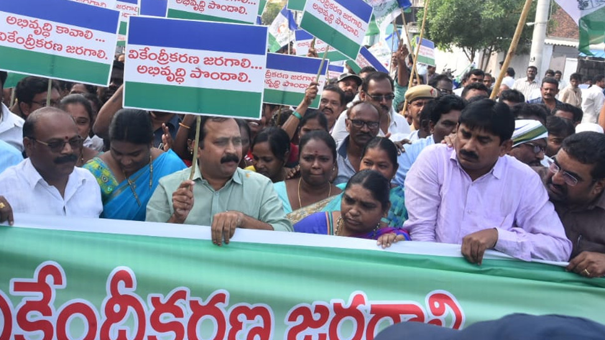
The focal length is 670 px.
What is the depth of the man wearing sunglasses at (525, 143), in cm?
426.2
